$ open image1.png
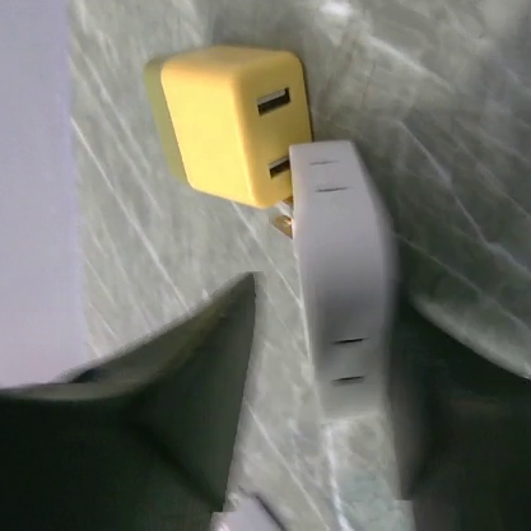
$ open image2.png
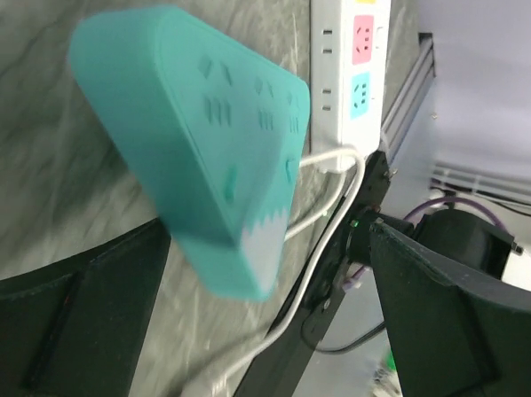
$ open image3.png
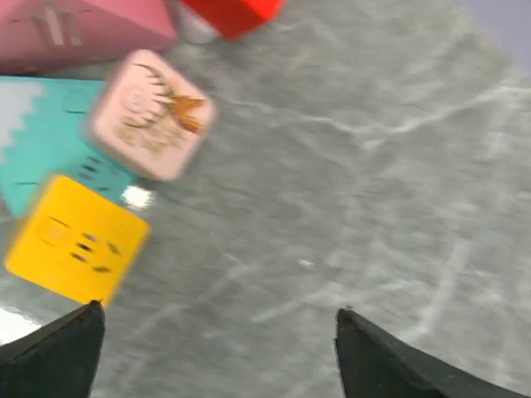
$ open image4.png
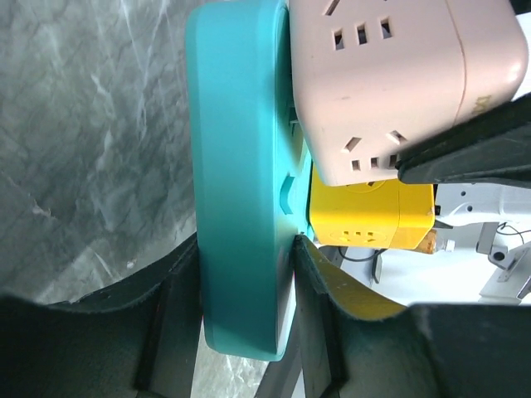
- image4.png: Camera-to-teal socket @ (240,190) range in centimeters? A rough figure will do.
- 11 centimeters
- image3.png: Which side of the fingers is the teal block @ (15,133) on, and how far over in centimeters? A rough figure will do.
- left 13 centimeters
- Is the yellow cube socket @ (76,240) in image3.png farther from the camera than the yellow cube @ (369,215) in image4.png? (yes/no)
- yes
